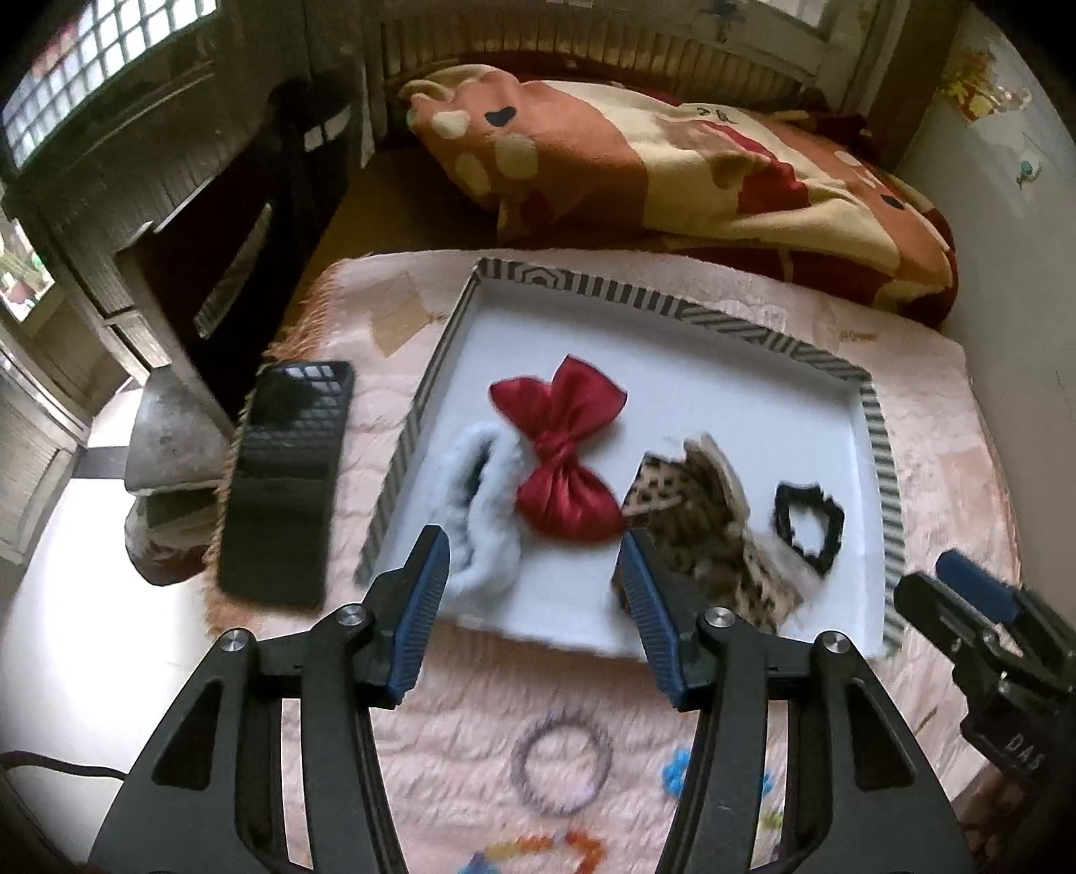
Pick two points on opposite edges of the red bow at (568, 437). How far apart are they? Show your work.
Real size ≈ 9.5 cm
Opposite edges: (554, 376), (592, 541)
Size in pixels = √((592 − 554)² + (541 − 376)²) = 169 px
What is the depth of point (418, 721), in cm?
17.0
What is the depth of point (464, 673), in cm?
18.4
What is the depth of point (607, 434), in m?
0.25
